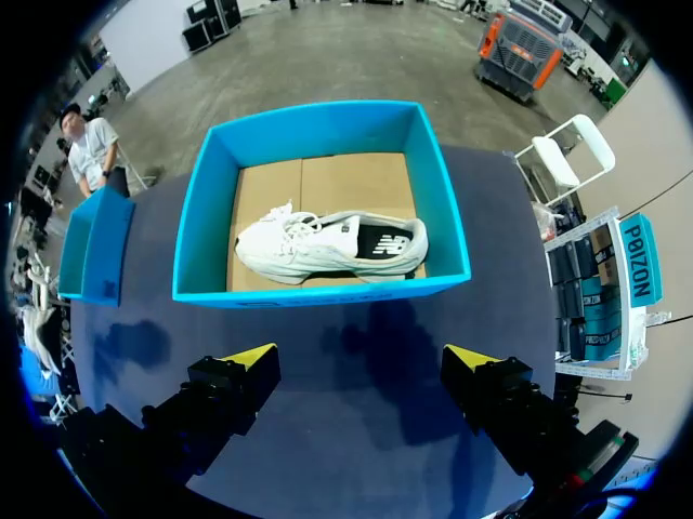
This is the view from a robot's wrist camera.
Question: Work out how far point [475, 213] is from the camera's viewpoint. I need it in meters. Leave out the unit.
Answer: 0.415

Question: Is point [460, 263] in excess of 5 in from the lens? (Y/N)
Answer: Y.

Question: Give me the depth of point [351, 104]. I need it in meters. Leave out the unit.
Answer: 0.298

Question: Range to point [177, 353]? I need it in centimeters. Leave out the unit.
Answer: 32.7

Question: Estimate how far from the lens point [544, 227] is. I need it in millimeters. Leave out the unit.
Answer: 1076

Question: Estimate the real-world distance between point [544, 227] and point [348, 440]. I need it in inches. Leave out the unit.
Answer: 58.9

